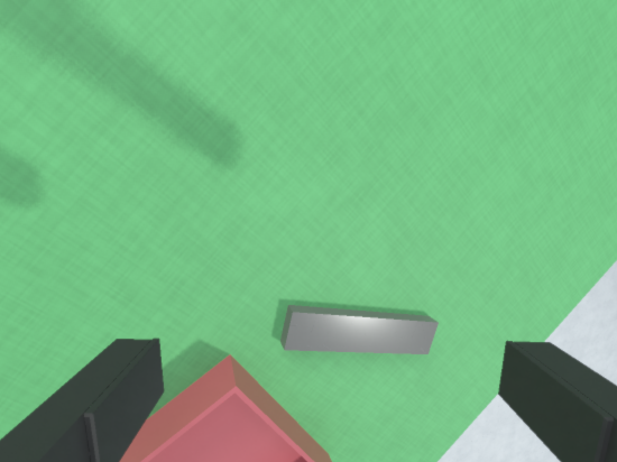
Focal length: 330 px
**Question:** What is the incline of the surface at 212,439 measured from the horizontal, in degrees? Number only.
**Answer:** 0

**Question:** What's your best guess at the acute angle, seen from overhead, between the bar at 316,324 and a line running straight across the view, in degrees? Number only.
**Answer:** 13

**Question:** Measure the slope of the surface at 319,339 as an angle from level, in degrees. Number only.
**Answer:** 0

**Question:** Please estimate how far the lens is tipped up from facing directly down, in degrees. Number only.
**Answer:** 23

